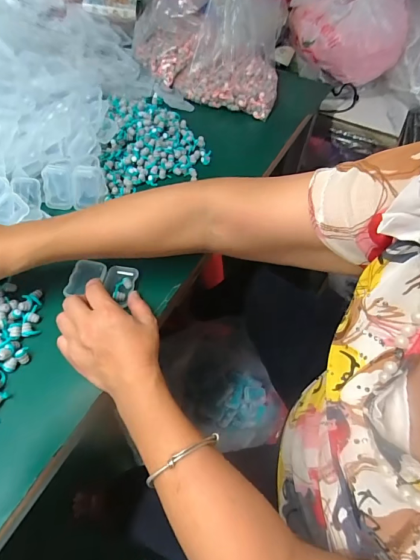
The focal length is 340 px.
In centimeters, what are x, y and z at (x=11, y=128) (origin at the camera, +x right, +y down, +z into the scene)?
(-27.4, -20.9, 47.8)

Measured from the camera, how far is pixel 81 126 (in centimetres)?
48.0

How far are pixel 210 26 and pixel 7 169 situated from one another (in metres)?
0.44

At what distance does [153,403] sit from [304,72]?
829mm

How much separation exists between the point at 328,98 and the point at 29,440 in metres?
0.92

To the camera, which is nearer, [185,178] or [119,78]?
[185,178]

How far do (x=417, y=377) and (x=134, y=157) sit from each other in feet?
1.54

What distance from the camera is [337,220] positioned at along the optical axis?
0.27 meters

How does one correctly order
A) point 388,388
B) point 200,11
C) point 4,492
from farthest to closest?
point 200,11 → point 4,492 → point 388,388

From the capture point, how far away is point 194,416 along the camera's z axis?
77.3 cm

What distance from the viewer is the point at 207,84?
26.10 inches

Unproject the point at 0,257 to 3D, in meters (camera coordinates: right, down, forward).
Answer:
(-0.201, -0.022, 0.331)

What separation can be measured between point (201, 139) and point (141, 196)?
0.958 feet

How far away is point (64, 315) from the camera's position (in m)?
0.35

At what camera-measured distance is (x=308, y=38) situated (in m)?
0.77

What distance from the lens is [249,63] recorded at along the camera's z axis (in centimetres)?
69.4

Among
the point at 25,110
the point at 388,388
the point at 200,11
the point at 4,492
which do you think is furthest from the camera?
the point at 200,11

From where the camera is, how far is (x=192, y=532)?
24.1 cm

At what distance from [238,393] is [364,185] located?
643 millimetres

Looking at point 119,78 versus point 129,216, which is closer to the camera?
point 129,216

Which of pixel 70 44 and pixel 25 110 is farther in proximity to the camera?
pixel 70 44

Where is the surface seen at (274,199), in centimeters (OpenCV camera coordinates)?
(5.8, -7.3, 31.1)

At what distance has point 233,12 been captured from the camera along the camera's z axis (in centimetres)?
62.6
